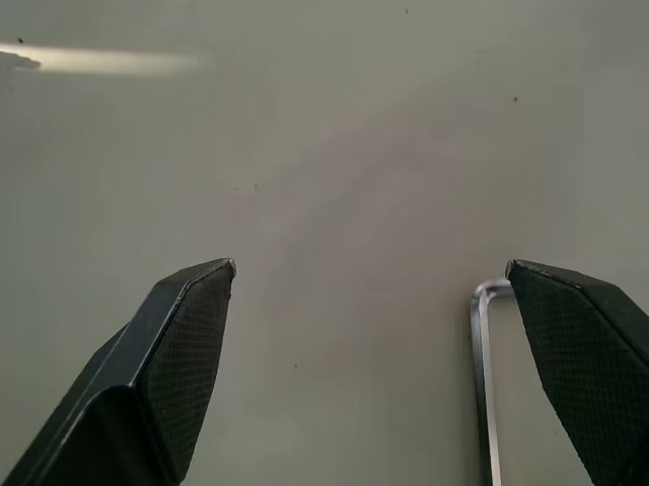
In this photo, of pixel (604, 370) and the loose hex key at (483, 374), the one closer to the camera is pixel (604, 370).
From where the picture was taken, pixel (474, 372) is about 12.0 cm away.
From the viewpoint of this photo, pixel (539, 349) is 8.6 cm away.
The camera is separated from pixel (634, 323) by 6.5 cm.
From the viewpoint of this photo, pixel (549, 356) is 8.3 cm away.
